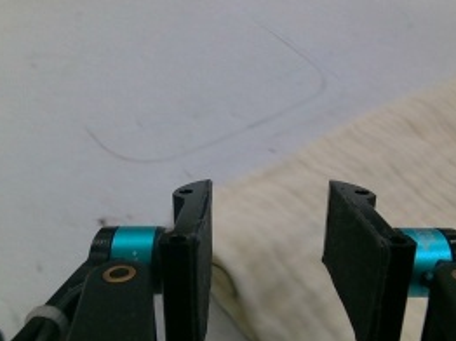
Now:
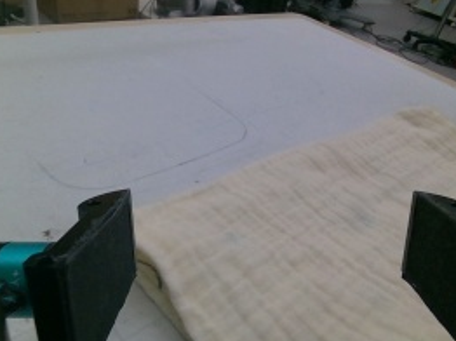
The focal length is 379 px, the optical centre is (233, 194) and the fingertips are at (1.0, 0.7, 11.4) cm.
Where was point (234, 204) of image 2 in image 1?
[317, 185]
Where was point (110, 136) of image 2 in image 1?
[166, 91]
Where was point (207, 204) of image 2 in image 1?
[285, 186]
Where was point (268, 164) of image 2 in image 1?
[356, 129]
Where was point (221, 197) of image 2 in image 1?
[301, 176]
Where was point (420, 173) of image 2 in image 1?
out of view
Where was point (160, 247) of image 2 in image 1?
[232, 247]
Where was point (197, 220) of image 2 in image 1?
[274, 208]
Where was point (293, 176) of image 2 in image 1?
[387, 145]
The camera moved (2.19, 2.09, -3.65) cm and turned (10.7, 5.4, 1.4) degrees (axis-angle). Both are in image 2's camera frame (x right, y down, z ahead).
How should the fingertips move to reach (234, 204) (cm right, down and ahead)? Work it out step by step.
Match in image 1: (317, 185)
Lens distortion: small
Corrected for the turn = (317, 185) rotated by (-10.7, -5.4, -1.4) degrees = (282, 254)
Disparity in y = 254 - 204 = 50 px
Pixels from centre = 254 - 194 = 60 px
Depth = (focal length · move down - pixels from centre · move ahead) / disparity = (379 · 2.09 - 60 · (-3.65)) / 50 = (792.11 - (-219)) / 50 = 1011.11 / 50 = 20.2 cm
Right of the camera = (x - centre x) · depth / focal length = (234 - 233) · 20.2 / 379 = 0.1 cm
Down from the camera = (y - centre y) · depth / focal length = (204 - 194) · 20.2 / 379 = 0.5 cm
Offset = (right, down, depth) - fingertips = (0.1, 0.5, 20.2) - (1.0, 0.7, 11.4) = (-0.9, -0.2, 8.8) cm
Would the fingertips close on that exact spot? no
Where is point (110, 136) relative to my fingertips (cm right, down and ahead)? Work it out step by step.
Match in image 1: (166, 91)
Lens distortion: small
Corrected for the turn = (166, 91) rotated by (-10.7, -5.4, -1.4) degrees = (129, 165)
Disparity in y = 165 - 136 = 29 px
Pixels from centre = 165 - 194 = -29 px
Depth = (focal length · move down - pixels from centre · move ahead) / disparity = (379 · 2.09 - (-29) · (-3.65)) / 29 = (792.11 - 105.85) / 29 = 686.26 / 29 = 23.7 cm
Right of the camera = (x - centre x) · depth / focal length = (110 - 233) · 23.7 / 379 = -7.7 cm
Down from the camera = (y - centre y) · depth / focal length = (136 - 194) · 23.7 / 379 = -3.6 cm
Offset = (right, down, depth) - fingertips = (-7.7, -3.6, 23.7) - (1.0, 0.7, 11.4) = (-8.7, -4.3, 12.3) cm
Would the fingertips close on that exact spot? no
